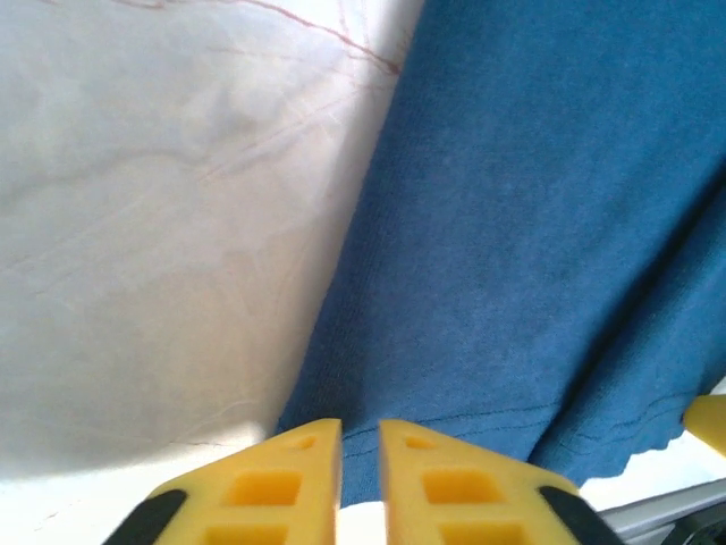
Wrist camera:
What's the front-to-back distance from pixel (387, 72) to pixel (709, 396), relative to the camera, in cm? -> 11.8 centimeters
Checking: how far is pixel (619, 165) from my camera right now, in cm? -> 10.8 centimeters
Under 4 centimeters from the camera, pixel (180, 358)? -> no
